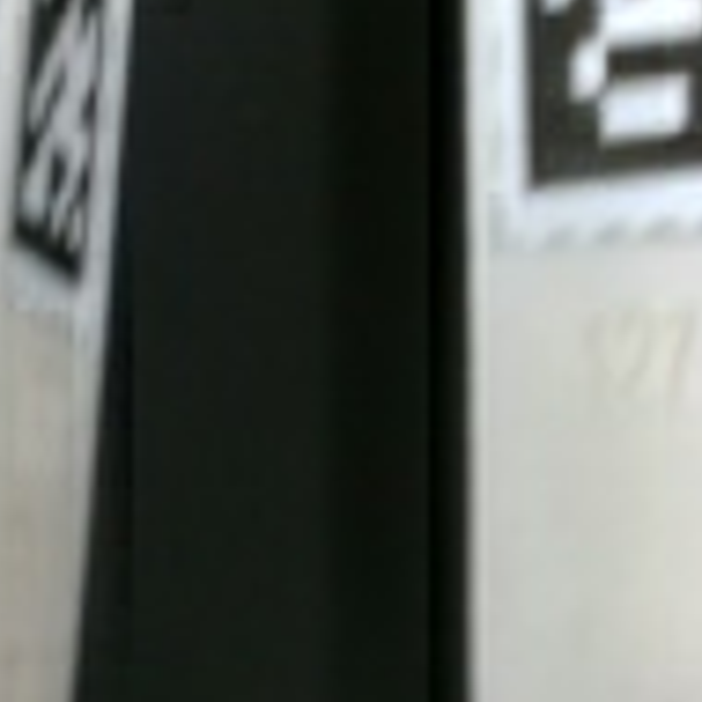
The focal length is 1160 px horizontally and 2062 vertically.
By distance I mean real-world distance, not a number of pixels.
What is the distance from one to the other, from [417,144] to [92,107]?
1.50 inches

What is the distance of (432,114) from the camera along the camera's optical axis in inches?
5.54

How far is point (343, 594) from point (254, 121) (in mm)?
34

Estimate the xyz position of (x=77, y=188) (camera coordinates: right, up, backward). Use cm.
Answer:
(-3.1, 1.0, -13.4)

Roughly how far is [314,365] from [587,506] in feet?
0.147

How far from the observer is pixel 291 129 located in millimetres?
143

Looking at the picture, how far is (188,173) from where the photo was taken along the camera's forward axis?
144 mm

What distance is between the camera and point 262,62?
14.4cm

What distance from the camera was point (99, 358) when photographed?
14.2 cm

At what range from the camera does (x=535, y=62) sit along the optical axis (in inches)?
4.27

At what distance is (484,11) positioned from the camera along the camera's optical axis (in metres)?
0.110

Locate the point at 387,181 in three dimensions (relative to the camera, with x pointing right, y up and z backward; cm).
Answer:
(0.4, 1.2, -14.1)

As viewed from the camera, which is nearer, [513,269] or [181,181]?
[513,269]

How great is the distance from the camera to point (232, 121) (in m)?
0.144

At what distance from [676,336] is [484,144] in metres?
0.020

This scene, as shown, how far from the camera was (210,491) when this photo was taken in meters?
0.140

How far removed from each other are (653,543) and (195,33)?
0.070 m

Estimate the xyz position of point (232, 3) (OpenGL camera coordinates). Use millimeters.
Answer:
(-15, 24, -145)

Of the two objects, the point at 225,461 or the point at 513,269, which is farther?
the point at 225,461

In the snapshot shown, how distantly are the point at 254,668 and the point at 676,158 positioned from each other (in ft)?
0.198
